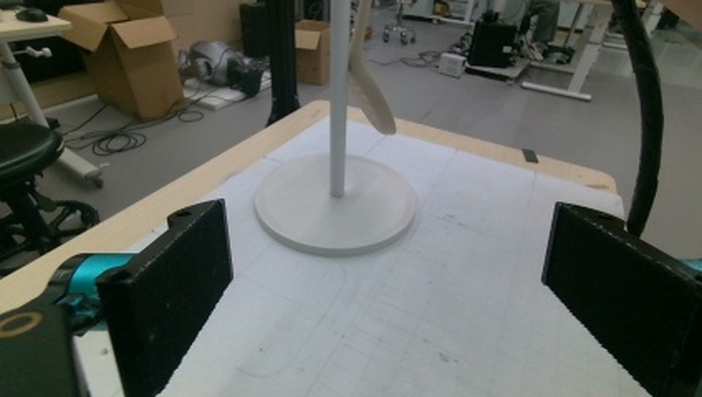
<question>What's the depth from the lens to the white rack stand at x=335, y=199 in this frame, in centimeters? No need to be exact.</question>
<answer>~46 centimeters.</answer>
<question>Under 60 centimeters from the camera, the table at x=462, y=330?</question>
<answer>Yes.</answer>
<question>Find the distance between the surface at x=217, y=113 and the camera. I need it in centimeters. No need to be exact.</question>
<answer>~216 centimeters.</answer>
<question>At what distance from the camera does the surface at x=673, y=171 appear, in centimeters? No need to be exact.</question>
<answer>~192 centimeters.</answer>
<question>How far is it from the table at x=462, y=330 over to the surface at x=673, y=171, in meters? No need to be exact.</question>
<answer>~2.29 meters.</answer>
